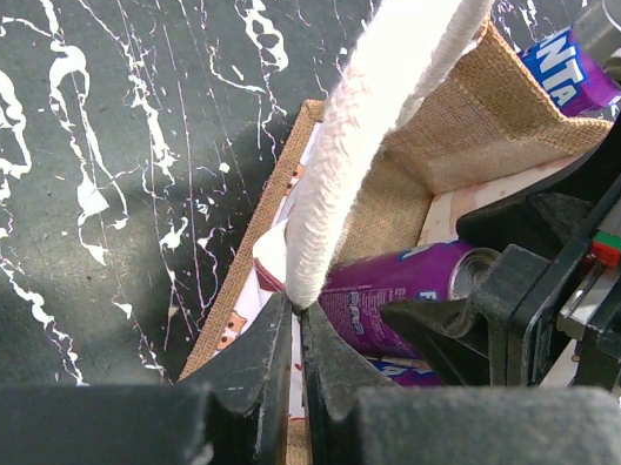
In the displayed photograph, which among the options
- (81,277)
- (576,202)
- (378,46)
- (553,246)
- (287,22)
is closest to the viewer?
(378,46)

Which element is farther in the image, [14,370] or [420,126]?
[420,126]

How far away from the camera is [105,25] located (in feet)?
0.85

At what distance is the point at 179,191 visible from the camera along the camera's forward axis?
270 mm

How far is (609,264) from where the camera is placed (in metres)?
0.12

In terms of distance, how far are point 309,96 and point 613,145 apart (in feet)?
0.67

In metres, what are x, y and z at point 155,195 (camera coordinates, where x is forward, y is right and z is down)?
(0.263, -0.089, -0.021)

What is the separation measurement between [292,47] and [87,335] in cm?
22.7

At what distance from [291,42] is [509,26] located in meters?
0.25

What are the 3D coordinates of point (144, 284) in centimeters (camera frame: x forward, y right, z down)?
(25.3, -9.3, 2.9)

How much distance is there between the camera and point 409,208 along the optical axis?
0.35m

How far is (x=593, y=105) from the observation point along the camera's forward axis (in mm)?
333

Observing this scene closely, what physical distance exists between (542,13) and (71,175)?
0.48 metres

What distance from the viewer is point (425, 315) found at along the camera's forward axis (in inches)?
7.00

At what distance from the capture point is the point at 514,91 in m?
0.20

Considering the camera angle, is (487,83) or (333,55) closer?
(487,83)

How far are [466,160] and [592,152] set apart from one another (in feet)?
0.35

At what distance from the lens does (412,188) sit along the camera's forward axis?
35.8 centimetres

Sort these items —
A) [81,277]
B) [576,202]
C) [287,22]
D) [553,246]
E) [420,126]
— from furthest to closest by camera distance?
[287,22] > [420,126] > [81,277] > [553,246] > [576,202]

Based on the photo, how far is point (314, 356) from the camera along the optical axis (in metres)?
0.10

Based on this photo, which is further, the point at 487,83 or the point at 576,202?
the point at 487,83

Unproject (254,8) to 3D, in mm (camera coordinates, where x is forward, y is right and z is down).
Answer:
(312, -37, -150)

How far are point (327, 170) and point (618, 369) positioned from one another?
9.7 centimetres
